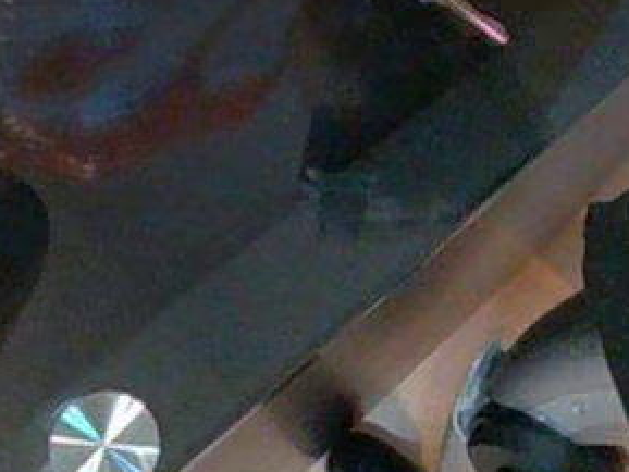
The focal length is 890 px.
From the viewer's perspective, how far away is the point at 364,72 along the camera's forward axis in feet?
0.972

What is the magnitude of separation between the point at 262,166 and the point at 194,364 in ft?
0.220

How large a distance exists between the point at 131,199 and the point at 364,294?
0.248ft

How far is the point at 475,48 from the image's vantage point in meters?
0.306

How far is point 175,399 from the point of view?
240 mm

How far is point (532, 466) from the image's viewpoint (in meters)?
0.460

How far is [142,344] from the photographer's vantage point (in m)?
0.246

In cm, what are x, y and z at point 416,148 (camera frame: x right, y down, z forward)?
(3.2, -2.8, 28.7)

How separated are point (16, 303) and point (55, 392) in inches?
6.02

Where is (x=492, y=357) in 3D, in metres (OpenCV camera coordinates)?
(0.096, 0.066, 0.501)

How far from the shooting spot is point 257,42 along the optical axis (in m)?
0.296

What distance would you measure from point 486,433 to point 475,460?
19mm

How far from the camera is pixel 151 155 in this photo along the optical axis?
0.893 ft

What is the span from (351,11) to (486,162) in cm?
7.1

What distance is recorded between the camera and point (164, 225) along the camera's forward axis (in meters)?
0.263

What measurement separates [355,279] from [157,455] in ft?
0.251

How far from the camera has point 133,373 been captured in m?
0.242

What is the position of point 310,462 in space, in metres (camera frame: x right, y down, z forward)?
(-0.005, 0.167, 0.670)
